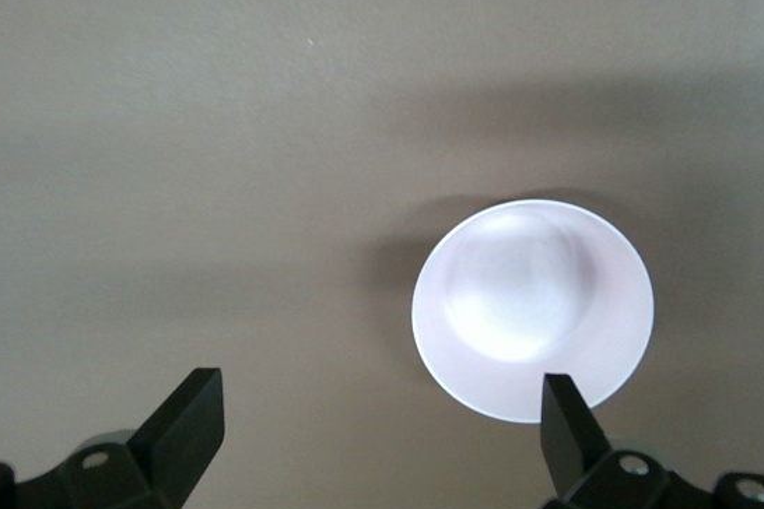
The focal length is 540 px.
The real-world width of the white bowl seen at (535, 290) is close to twelve centimetres.
